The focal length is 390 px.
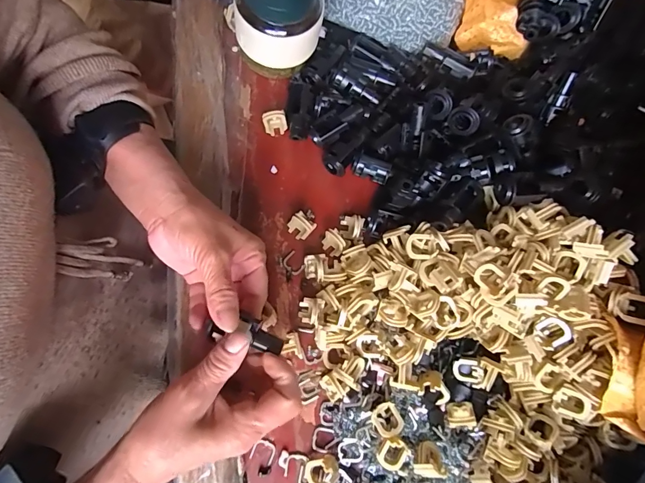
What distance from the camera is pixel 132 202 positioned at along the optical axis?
0.287 metres

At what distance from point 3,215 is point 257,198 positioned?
0.197m

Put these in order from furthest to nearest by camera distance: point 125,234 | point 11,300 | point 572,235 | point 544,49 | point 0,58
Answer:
point 544,49, point 125,234, point 572,235, point 0,58, point 11,300

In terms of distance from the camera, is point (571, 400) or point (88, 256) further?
point (571, 400)

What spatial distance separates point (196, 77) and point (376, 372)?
313mm

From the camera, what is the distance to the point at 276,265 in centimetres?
35.3

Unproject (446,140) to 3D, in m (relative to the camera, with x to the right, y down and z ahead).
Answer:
(0.116, -0.096, 0.372)

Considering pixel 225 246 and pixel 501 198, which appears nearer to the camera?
pixel 225 246

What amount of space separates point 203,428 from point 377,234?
0.689 feet

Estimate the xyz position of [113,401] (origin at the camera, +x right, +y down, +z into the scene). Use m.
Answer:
(-0.183, 0.139, 0.337)

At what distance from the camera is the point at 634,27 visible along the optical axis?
1.270 ft

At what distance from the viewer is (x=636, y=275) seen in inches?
12.65

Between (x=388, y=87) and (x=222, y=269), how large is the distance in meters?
0.253

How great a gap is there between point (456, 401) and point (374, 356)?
8.1 centimetres

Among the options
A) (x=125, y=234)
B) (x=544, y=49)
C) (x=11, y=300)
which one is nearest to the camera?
(x=11, y=300)

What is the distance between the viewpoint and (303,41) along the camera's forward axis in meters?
0.336

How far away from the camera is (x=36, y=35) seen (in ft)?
0.854

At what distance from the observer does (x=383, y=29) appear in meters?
0.370

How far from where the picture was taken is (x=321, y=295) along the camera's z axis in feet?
1.136

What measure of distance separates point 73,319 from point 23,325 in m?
0.073

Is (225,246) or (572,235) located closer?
(225,246)

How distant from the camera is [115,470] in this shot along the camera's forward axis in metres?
0.232

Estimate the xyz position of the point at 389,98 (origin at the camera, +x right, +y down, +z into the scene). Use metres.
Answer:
(0.065, -0.142, 0.382)
